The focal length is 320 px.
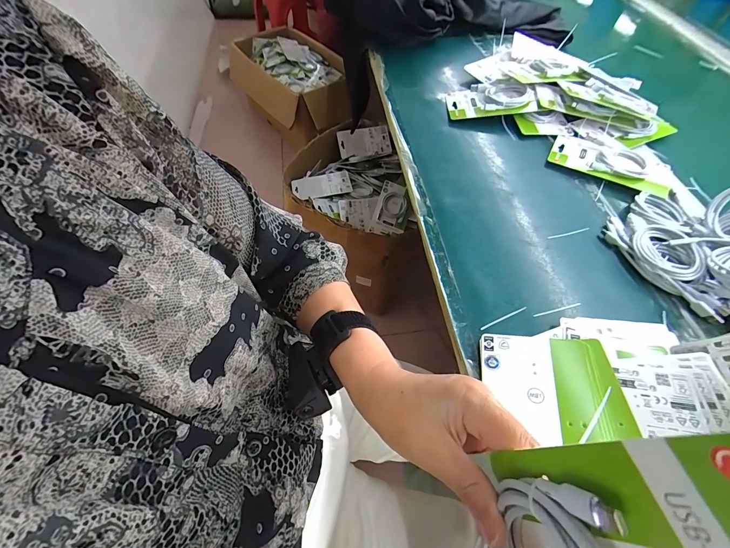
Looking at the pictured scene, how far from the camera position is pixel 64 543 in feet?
0.447

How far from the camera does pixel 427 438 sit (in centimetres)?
19.9

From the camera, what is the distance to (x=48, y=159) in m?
0.154

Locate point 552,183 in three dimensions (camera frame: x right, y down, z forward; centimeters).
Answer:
(30.2, -14.6, 52.3)

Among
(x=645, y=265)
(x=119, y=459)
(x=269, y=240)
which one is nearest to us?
(x=119, y=459)

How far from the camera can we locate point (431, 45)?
2.455 feet

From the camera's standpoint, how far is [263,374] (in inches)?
11.18

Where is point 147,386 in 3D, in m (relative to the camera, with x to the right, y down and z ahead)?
(-0.120, 0.062, 0.178)

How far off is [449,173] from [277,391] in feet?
1.388

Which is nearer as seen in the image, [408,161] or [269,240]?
[269,240]

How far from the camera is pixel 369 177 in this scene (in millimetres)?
1032

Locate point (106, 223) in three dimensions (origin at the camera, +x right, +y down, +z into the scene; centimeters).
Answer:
(-13.3, -2.6, 16.7)

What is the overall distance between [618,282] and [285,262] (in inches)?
16.82

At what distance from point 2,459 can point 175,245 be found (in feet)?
0.391

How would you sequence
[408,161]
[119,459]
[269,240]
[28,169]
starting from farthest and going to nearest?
1. [408,161]
2. [269,240]
3. [119,459]
4. [28,169]

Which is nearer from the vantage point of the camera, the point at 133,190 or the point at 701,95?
the point at 133,190

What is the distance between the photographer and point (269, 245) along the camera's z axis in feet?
1.030

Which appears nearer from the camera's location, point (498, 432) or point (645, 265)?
point (498, 432)

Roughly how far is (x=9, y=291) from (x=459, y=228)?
448 millimetres

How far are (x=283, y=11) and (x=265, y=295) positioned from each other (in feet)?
7.059

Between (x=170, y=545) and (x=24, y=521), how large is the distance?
3.07 inches

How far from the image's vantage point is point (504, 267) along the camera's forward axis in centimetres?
43.3

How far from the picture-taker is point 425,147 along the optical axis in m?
0.585
